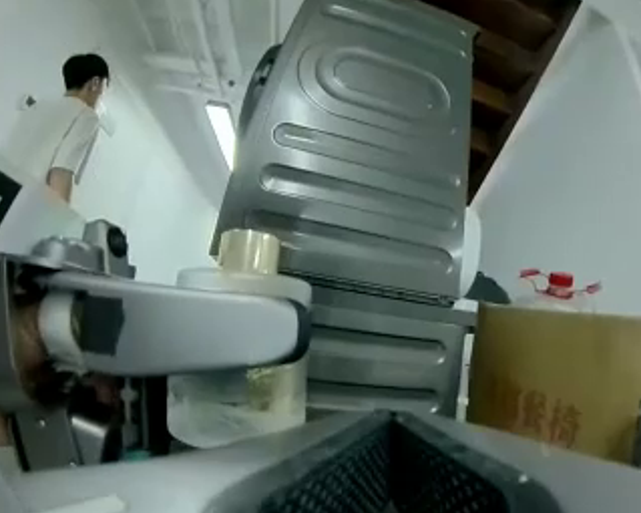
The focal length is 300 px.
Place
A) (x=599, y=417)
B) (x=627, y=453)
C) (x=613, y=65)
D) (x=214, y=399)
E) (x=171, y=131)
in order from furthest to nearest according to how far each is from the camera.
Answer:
(x=171, y=131), (x=613, y=65), (x=599, y=417), (x=627, y=453), (x=214, y=399)

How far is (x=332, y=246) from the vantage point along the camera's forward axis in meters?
0.538

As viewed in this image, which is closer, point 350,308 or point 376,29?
point 350,308

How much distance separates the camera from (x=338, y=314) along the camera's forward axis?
0.517 metres

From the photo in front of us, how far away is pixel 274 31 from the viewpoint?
1596 millimetres

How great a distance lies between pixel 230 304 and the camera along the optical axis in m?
0.101

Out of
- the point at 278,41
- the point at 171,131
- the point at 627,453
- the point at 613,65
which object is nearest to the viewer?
the point at 627,453

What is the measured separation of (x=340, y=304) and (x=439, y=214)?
26.4 cm

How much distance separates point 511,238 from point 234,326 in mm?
1687

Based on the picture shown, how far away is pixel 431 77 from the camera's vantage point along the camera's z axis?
628mm

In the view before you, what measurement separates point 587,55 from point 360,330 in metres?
1.739

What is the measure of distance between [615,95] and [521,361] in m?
1.254

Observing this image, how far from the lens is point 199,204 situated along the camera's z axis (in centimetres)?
394.3

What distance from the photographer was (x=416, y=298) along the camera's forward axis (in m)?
0.537

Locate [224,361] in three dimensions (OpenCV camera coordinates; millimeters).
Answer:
(-32, 33, 97)

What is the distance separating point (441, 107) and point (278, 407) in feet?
2.293

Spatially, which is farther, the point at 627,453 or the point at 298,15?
the point at 298,15

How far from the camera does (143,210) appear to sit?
8.887 ft

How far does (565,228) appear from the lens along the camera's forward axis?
3.439 feet

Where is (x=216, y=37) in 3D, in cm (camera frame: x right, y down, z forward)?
(-74.4, -141.5, 178.3)

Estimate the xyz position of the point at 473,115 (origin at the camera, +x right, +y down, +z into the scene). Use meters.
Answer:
(0.862, -0.849, 1.544)

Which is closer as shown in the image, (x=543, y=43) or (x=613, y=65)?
(x=613, y=65)

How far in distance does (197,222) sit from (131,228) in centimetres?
141.4
